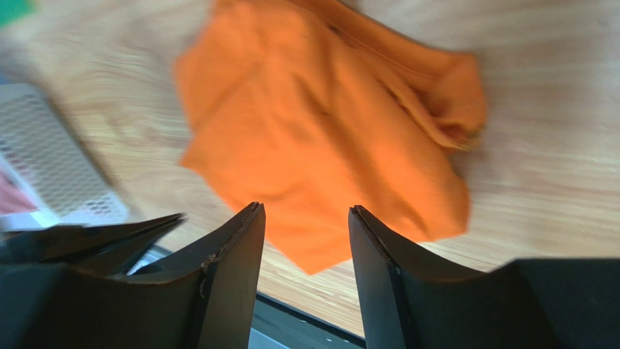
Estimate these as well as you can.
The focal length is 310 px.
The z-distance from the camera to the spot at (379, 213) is 19.8 centimeters.
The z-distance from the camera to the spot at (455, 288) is 4.3 centimeters.
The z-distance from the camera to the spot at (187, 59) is 23.6 centimeters.
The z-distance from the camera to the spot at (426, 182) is 17.1 centimeters.
